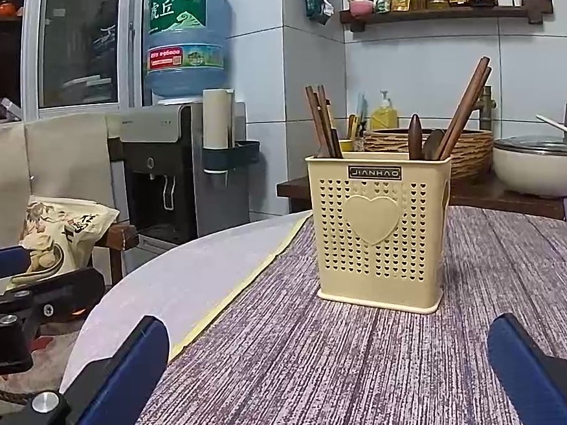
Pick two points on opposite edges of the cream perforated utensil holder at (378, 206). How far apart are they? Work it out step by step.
Real span ≈ 13.3 cm
Opposite edges: (314, 225), (443, 235)
Span in the image = sqrt((443 - 314)^2 + (235 - 225)^2) = 129 px
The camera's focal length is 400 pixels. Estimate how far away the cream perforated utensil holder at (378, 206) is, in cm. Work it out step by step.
Distance from the camera = focal length * real span / span in the image = 400 * 13.3 / 129 = 41.2 cm
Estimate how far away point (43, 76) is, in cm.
97.0
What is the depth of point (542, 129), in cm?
118.9
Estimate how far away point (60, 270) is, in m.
0.558
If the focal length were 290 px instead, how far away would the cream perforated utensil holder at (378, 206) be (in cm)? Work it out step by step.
Distance from the camera = focal length * real span / span in the image = 290 * 13.3 / 129 = 29.9 cm
